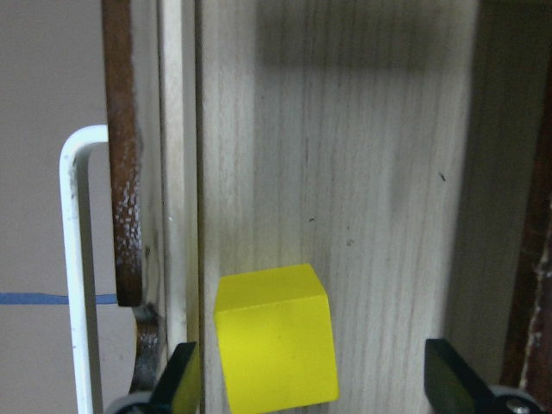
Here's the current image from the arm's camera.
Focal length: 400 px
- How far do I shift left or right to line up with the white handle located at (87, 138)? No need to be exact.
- 9 centimetres to the left
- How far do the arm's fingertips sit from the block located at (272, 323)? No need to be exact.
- Approximately 2 centimetres
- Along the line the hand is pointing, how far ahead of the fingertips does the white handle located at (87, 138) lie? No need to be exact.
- Approximately 1 centimetre
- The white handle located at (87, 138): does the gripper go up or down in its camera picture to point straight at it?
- Up
